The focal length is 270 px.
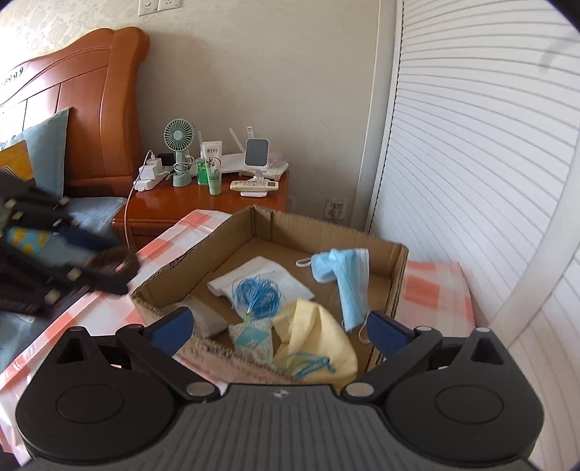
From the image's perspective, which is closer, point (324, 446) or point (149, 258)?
point (324, 446)

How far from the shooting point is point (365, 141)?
0.895 metres

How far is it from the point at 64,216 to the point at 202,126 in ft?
2.800

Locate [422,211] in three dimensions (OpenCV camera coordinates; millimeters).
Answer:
(352, -92, 606)

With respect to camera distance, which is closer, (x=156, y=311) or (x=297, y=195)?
(x=156, y=311)

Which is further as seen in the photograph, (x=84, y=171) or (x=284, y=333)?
(x=84, y=171)

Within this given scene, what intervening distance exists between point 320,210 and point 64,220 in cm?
99.7

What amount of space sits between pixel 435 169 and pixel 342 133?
0.448m

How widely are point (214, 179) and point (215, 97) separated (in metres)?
0.358

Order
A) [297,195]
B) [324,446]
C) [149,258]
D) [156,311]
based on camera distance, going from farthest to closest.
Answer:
[297,195], [149,258], [156,311], [324,446]

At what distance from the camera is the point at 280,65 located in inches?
29.96

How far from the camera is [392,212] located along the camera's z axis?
807 millimetres

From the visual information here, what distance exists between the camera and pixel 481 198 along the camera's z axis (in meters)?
0.368

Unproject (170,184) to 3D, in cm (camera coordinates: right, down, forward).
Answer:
(-36.0, -21.0, 81.7)

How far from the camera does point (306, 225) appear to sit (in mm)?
411

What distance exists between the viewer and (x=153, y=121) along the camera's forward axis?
2.841 ft

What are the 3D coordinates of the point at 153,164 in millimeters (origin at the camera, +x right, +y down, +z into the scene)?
(-410, -268, 769)

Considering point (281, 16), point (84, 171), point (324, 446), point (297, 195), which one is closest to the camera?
point (324, 446)

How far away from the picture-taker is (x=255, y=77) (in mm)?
786

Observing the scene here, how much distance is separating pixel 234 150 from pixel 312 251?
66.6 cm

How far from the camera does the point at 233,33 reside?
2.249 feet

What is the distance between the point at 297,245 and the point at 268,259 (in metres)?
0.063

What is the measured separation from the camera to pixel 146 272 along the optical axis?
39.9 centimetres
